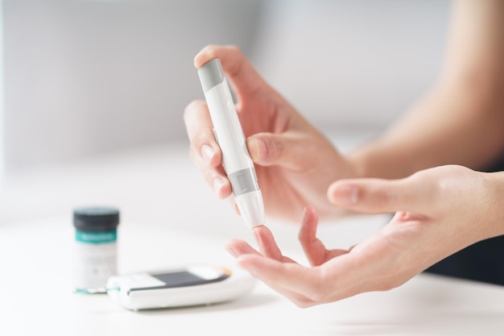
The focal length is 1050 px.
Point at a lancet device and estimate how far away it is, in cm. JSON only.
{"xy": [232, 143], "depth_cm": 61.9}
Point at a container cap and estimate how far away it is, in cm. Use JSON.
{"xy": [96, 219], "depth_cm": 67.6}
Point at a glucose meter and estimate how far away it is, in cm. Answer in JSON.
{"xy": [179, 287], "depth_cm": 64.2}
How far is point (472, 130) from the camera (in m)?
0.915
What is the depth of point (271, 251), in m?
0.601
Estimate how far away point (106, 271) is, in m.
0.685
